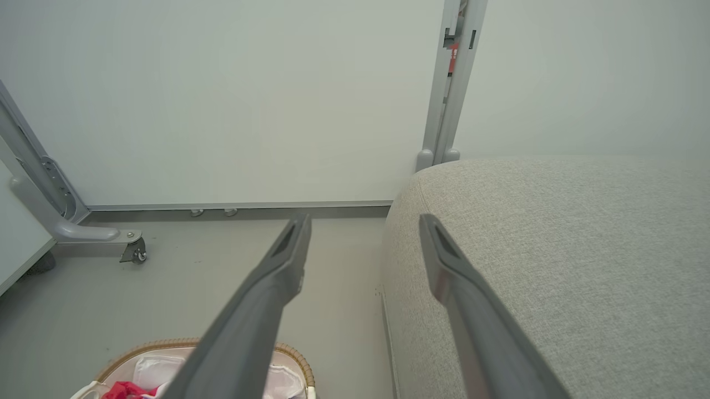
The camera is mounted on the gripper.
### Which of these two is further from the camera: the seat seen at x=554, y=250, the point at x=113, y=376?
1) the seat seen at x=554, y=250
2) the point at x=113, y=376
2

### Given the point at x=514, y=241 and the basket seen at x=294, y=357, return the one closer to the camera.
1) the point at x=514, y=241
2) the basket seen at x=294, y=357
1

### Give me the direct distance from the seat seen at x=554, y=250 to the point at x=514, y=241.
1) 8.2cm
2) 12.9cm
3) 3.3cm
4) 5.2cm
3

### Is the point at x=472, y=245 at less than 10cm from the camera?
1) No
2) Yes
1

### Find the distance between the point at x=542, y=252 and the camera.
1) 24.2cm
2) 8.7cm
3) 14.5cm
1

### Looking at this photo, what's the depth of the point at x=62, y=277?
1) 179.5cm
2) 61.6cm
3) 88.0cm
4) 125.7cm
2

